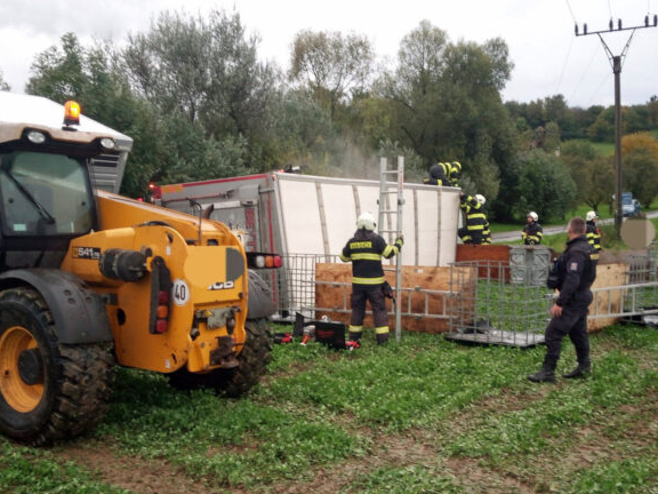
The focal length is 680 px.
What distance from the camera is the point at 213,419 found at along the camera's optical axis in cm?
591

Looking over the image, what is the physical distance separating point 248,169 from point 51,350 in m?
19.9

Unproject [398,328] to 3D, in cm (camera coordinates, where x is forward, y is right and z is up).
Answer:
(976, 99, -117)

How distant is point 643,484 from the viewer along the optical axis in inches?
190

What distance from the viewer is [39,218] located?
5969mm

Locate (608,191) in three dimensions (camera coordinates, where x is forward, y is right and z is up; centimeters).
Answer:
(5742, 2340, 464)

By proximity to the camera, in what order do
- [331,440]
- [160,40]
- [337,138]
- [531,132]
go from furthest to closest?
[531,132] > [337,138] > [160,40] > [331,440]

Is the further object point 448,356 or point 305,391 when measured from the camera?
point 448,356

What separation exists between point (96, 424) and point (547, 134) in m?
72.8

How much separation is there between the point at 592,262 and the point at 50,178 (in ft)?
19.7

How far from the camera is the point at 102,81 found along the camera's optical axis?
20692 mm

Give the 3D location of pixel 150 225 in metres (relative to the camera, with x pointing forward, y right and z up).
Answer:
(5.64, -1.49, 0.18)

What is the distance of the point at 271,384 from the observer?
7.15 meters

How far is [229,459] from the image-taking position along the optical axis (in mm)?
5045

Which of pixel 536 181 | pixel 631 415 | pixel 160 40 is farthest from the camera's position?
pixel 536 181

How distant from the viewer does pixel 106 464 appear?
16.7 feet

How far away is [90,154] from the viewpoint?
6378mm

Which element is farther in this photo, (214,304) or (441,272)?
(441,272)

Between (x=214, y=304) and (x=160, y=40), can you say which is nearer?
(x=214, y=304)

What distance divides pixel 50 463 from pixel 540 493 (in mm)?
3491

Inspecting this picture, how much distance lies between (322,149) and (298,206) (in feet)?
70.6

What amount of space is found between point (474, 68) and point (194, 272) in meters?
43.1

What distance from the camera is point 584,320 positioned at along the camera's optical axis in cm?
816
